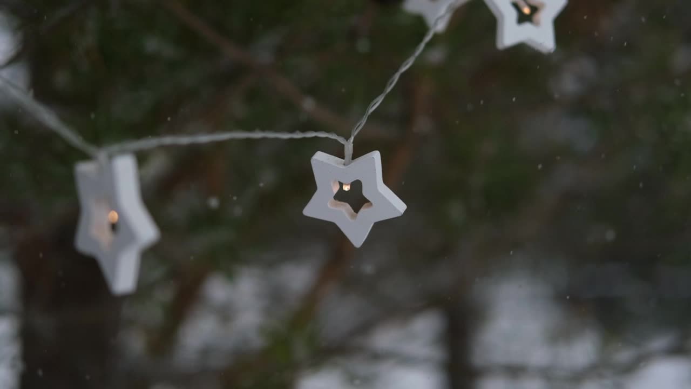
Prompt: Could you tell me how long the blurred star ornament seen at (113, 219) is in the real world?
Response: 5 centimetres

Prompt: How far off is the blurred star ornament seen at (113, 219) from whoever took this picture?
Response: 32 centimetres

